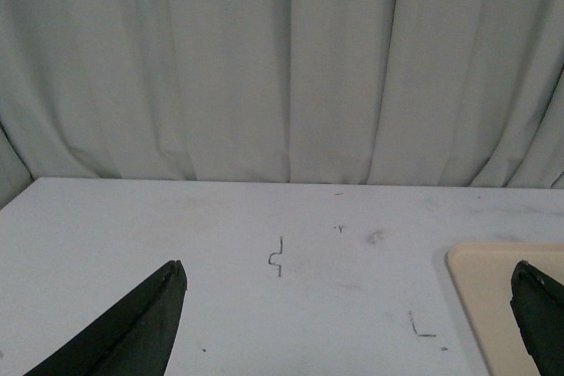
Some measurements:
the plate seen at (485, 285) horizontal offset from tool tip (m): right: 0.190
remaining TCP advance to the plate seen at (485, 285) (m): 0.243
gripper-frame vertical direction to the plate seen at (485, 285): down
